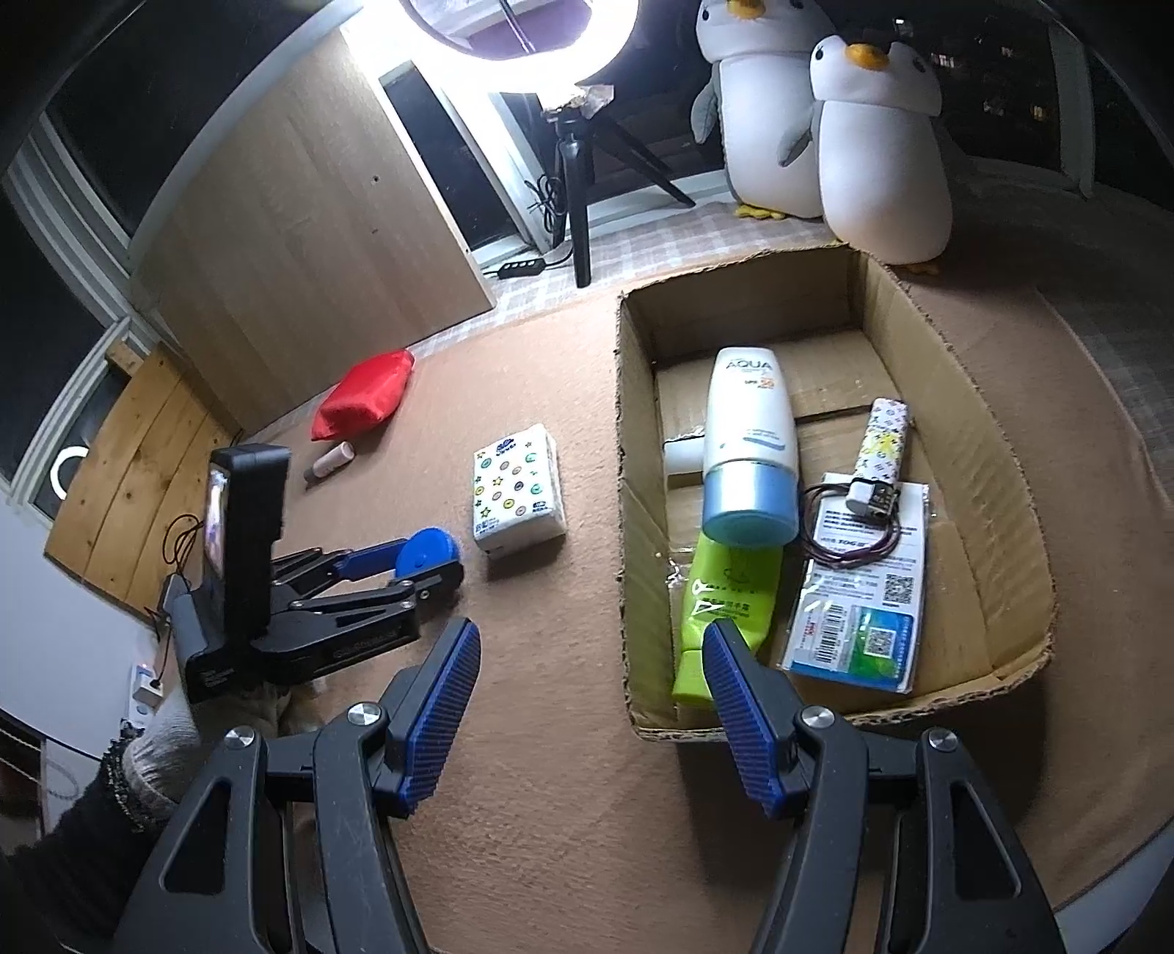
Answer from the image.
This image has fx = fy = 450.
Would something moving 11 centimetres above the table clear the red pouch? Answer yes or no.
yes
